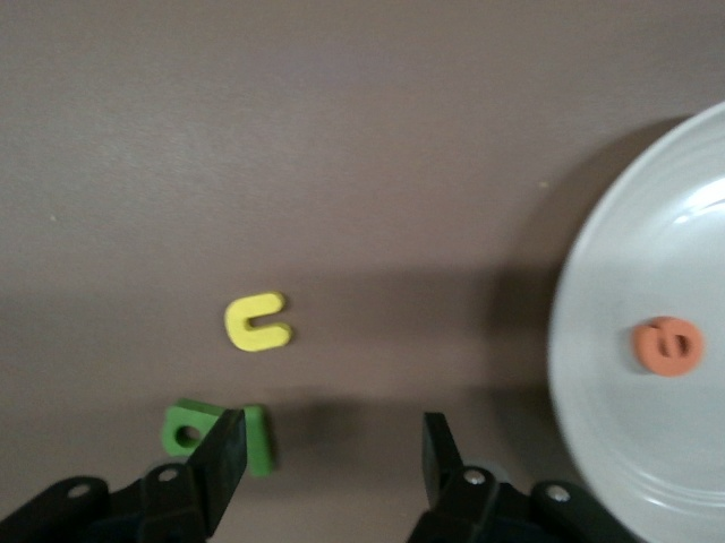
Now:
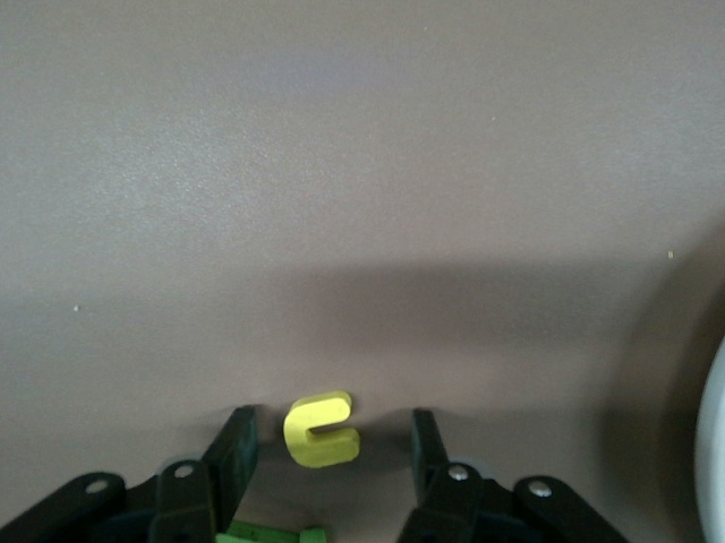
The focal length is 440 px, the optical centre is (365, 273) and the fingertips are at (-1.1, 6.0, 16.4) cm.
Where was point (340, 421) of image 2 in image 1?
[272, 313]
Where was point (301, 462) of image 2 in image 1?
[240, 345]
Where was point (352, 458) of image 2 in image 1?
[283, 343]
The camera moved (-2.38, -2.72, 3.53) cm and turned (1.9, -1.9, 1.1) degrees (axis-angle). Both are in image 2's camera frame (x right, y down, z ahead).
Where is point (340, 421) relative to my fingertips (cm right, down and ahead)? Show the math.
Match in image 1: (272, 313)
Lens distortion: small
With the camera's turn undone = (272, 313) rotated by (-1.9, 1.9, -1.1) degrees = (288, 329)
Parallax in y = 329 - 421 = -92 px
Pixels from centre = 329 - 273 = 56 px
Depth = (focal length · move down - pixels from centre · move ahead) / parallax = (440 · (-2.72) - 56 · 3.53) / (-92) = (-1196.8 - 197.68) / (-92) = -1394.48 / (-92) = 15.2 cm
Right of the camera = (x - centre x) · depth / focal length = (340 - 365) · 15.2 / 440 = -0.9 cm
Down from the camera = (y - centre y) · depth / focal length = (421 - 273) · 15.2 / 440 = 5.1 cm
From the fingertips = (right, down, depth) - fingertips = (-0.9, 5.1, 15.2) - (-1.1, 6.0, 16.4) = (0.2, -0.9, -1.2) cm
Between the fingers? yes
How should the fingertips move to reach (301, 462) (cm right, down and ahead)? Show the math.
Match in image 1: (240, 345)
Lens distortion: small
With the camera's turn undone = (240, 345) rotated by (-1.9, 1.9, -1.1) degrees = (256, 362)
Parallax in y = 362 - 462 = -100 px
Pixels from centre = 362 - 273 = 89 px
Depth = (focal length · move down - pixels from centre · move ahead) / parallax = (440 · (-2.72) - 89 · 3.53) / (-100) = (-1196.8 - 314.17) / (-100) = -1510.97 / (-100) = 15.1 cm
Right of the camera = (x - centre x) · depth / focal length = (301 - 365) · 15.1 / 440 = -2.2 cm
Down from the camera = (y - centre y) · depth / focal length = (462 - 273) · 15.1 / 440 = 6.5 cm
From the fingertips = (right, down, depth) - fingertips = (-2.2, 6.5, 15.1) - (-1.1, 6.0, 16.4) = (-1.1, 0.5, -1.3) cm
Between the fingers? yes
